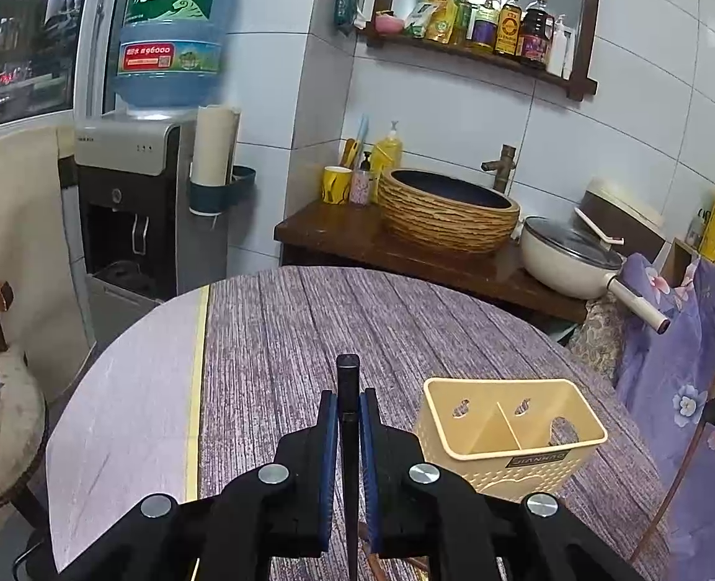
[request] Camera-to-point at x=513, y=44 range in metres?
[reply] About 0.886 metres
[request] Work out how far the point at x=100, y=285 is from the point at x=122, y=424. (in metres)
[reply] About 0.686 metres
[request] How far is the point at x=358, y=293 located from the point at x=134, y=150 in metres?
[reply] About 0.552 metres
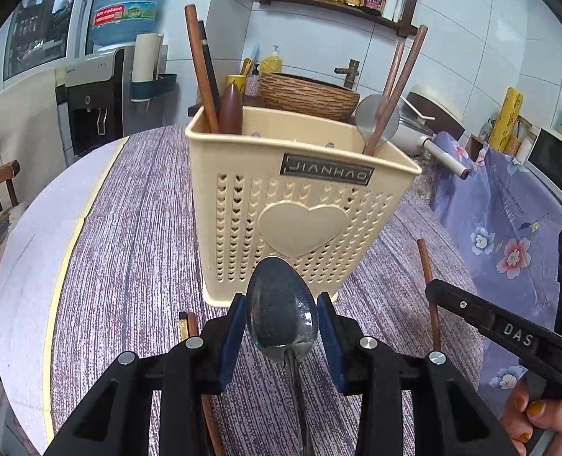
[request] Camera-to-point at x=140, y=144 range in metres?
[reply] About 0.413 metres
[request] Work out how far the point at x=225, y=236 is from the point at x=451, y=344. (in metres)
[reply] About 0.279 metres
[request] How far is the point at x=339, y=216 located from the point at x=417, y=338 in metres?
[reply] About 0.180 metres
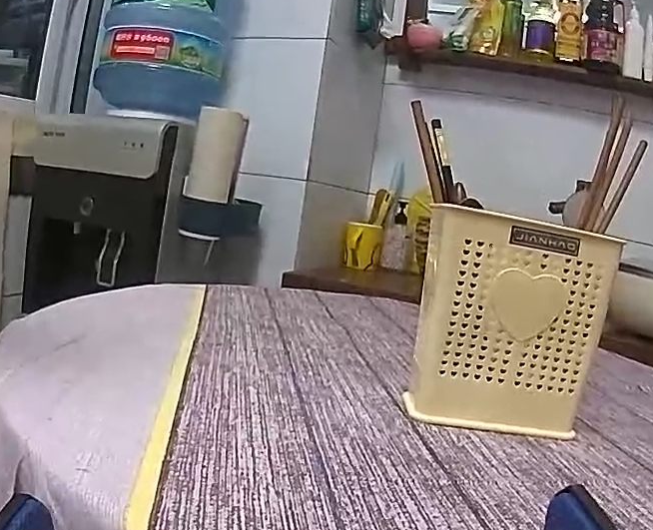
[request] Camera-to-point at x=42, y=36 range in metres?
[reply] About 1.169 metres
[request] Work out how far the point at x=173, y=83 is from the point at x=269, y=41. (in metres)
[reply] About 0.249 metres
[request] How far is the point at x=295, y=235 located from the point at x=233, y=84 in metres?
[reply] About 0.359 metres
